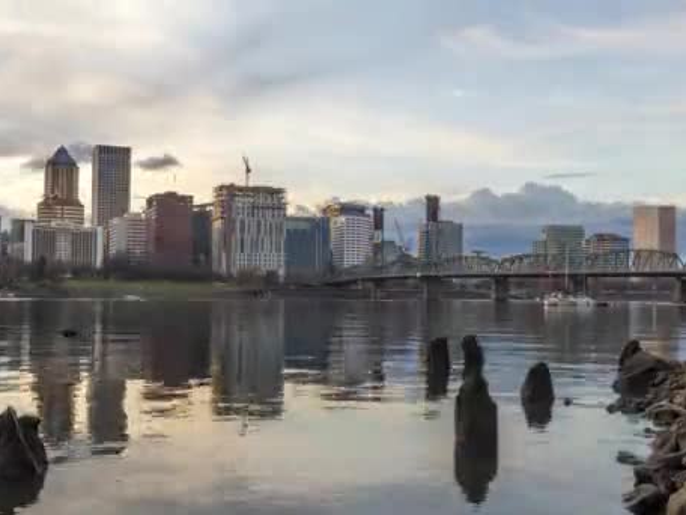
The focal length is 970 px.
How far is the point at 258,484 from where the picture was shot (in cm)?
2297

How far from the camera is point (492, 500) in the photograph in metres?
21.9

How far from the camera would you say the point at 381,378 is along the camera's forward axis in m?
47.7

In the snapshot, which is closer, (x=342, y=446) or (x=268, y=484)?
(x=268, y=484)

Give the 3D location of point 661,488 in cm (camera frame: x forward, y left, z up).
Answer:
(2041, -670, -486)

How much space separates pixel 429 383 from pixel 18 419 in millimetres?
23969

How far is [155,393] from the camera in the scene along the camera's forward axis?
3999cm

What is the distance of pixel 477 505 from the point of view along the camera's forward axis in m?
21.5

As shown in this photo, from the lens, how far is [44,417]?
3239 cm

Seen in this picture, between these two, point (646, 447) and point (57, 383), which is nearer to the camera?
point (646, 447)

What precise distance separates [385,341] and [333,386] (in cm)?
3587

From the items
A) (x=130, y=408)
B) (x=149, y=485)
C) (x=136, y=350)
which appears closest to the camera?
(x=149, y=485)

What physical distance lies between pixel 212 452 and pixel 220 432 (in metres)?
3.31

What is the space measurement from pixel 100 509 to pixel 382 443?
408 inches

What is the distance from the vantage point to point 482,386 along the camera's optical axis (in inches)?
1084

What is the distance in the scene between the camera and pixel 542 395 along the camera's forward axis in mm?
38114

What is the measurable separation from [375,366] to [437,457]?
92.7 ft

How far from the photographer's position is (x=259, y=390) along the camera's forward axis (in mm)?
41835

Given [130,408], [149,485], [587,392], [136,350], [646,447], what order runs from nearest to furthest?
1. [149,485]
2. [646,447]
3. [130,408]
4. [587,392]
5. [136,350]

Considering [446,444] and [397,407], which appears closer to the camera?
[446,444]

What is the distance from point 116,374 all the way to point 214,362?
9337mm

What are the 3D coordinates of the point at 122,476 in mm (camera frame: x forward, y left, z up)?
(23388, 5272, -5238)

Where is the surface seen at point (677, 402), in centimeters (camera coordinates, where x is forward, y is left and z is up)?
(3000, -1036, -449)
